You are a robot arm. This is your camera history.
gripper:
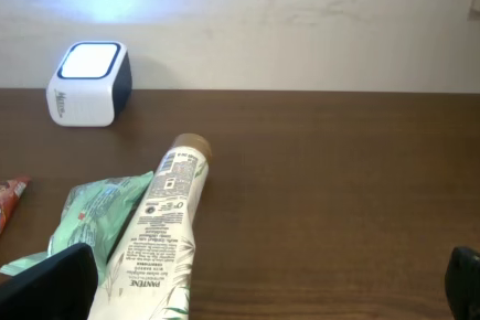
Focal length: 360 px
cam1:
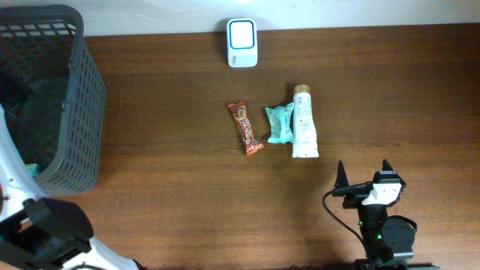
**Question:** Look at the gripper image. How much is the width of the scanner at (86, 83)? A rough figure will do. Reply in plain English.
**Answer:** Roughly 12 centimeters.

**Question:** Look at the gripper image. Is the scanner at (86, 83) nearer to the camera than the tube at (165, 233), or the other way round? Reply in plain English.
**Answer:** That would be the tube.

